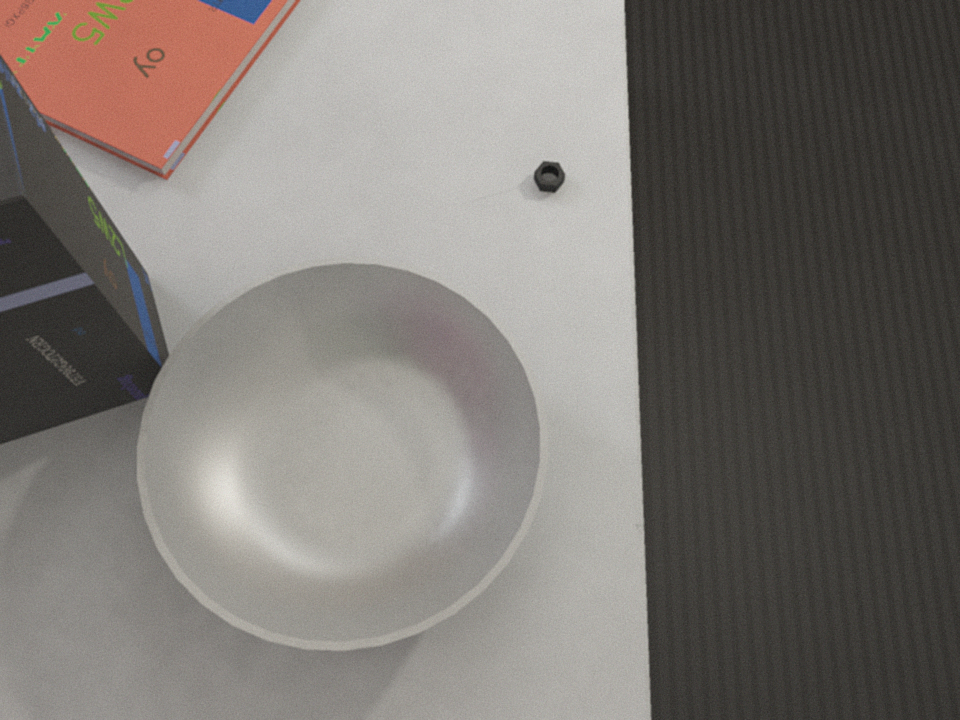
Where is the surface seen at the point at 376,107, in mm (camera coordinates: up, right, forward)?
(123, -50, 457)

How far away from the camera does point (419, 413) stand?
39.4 centimetres

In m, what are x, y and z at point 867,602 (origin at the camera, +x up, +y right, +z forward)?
(-0.261, 0.418, 1.010)

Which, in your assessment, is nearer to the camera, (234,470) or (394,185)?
(234,470)

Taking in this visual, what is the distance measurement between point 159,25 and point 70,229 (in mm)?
203

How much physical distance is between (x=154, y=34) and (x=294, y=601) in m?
0.286

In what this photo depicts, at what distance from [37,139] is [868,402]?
1004 mm

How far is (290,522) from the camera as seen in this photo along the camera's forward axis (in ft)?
1.232

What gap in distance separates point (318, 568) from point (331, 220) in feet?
0.526

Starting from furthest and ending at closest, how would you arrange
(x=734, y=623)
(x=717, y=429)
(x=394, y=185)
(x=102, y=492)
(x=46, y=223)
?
(x=717, y=429) > (x=734, y=623) > (x=394, y=185) > (x=102, y=492) > (x=46, y=223)

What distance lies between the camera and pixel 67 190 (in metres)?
0.314

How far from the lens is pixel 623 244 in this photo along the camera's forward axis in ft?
1.414

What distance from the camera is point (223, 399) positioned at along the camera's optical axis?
38.2 cm

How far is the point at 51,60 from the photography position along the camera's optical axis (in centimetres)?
45.1

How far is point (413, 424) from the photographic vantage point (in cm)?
39.2

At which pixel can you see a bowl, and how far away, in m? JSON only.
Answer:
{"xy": [342, 453], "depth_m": 0.387}

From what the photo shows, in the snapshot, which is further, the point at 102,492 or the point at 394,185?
the point at 394,185

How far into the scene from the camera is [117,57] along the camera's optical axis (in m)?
0.452
